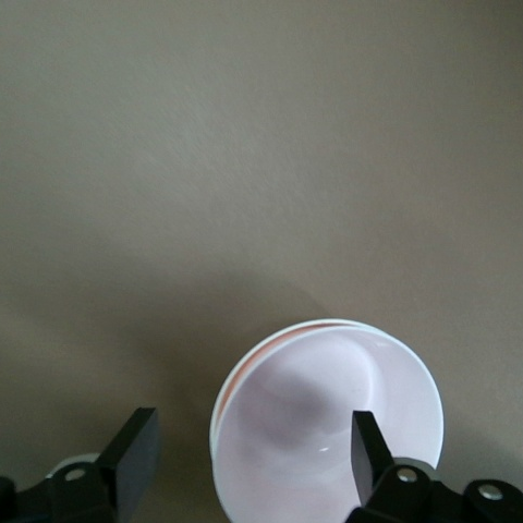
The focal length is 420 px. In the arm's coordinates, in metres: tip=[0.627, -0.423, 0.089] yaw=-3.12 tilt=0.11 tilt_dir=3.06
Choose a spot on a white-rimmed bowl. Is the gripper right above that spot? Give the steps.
White-rimmed bowl: at (222, 405)
Where the gripper would land: (249, 379)
Error right in the picture ~ -0.013 m
Error up in the picture ~ -0.015 m
Picture right, in the arm's axes = (cos(yaw), sin(yaw)) = (cos(-3.12), sin(-3.12)) = (-1.000, -0.022)
Picture up, in the arm's axes = (-sin(yaw), cos(yaw)) = (0.022, -1.000)
Move = error right * picture right + error up * picture up = -0.013 * (-1.000, -0.022) + (-0.015) * (0.022, -1.000) = (0.013, 0.015) m
Goal = tip + move = (0.627, -0.423) + (0.013, 0.015) = (0.640, -0.408) m
Distance to move = sqrt(0.013**2 + 0.015**2) = 0.01985 m
Lined up (within 0.02 m)? 0.01985 < 0.02, so yes
